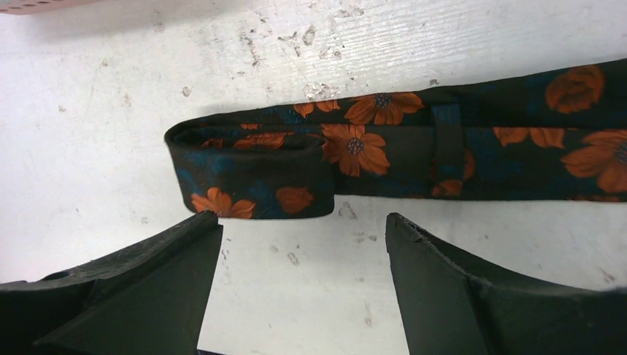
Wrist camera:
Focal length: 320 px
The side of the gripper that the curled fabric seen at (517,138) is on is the right.
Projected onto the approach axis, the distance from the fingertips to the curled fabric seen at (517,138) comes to 3.4 centimeters.
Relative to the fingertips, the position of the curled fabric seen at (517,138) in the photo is higher.
